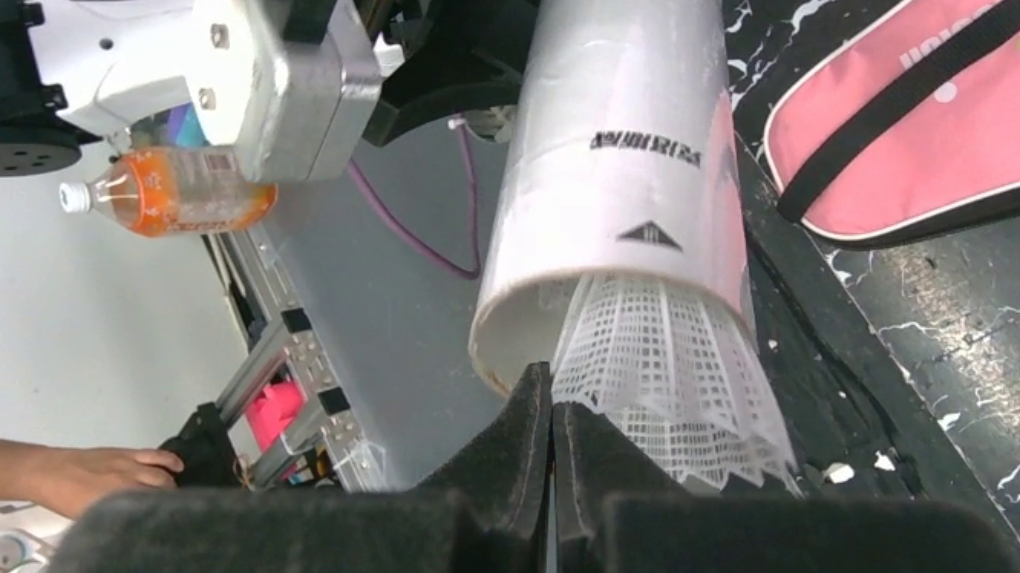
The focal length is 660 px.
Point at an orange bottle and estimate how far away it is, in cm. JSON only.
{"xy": [175, 189], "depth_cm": 68.3}
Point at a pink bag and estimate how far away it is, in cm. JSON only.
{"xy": [1013, 103], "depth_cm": 32.3}
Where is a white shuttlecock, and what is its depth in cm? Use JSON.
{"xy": [657, 360], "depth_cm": 12.7}
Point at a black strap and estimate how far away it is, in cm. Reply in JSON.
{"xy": [1005, 20], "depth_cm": 31.6}
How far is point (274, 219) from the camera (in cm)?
79.7
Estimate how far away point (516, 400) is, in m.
0.114
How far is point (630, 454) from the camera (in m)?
0.090
